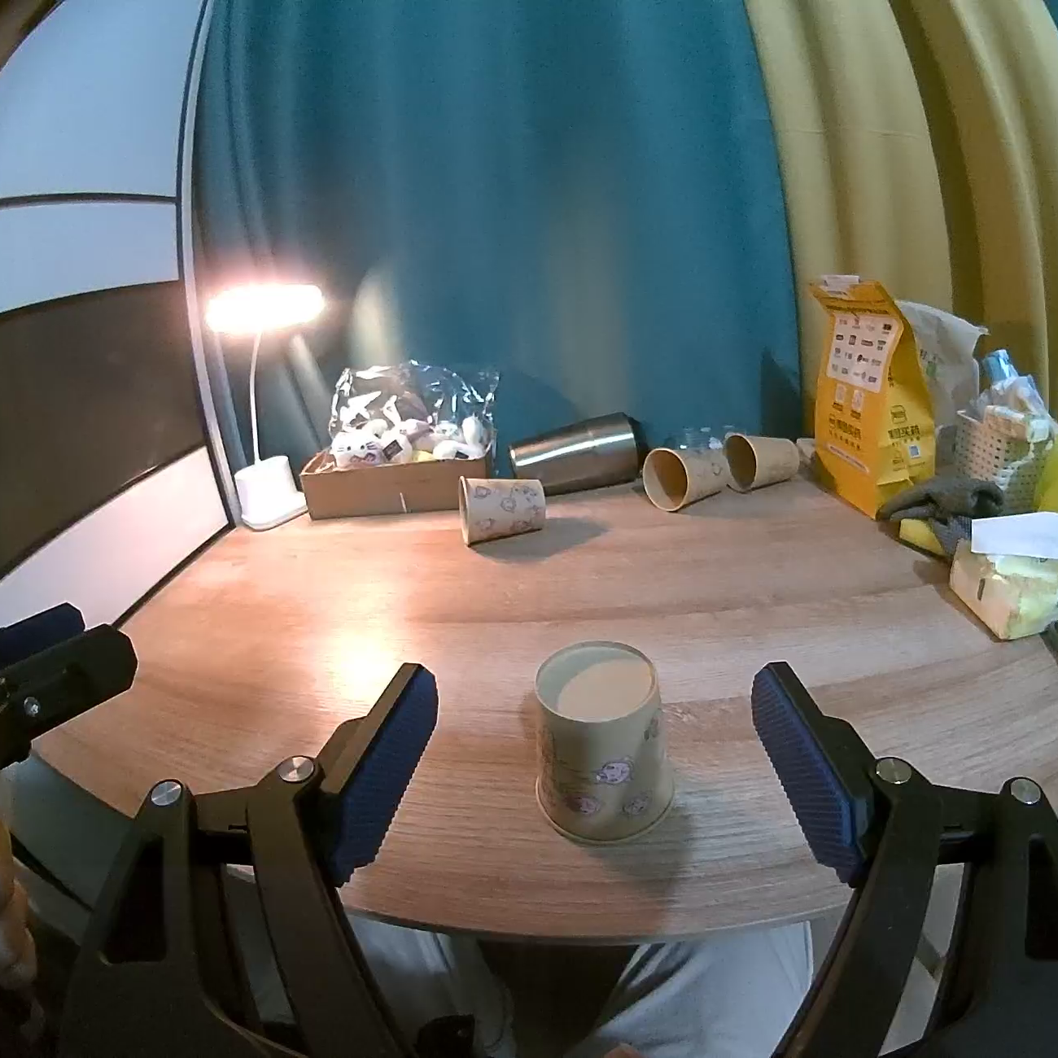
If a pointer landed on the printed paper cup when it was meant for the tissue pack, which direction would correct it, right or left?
right
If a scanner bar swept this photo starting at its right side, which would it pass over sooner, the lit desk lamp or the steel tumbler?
the steel tumbler
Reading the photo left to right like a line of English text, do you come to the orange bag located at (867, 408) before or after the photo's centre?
after
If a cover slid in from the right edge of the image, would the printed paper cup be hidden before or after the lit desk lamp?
before
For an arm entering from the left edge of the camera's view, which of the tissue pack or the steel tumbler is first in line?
the steel tumbler
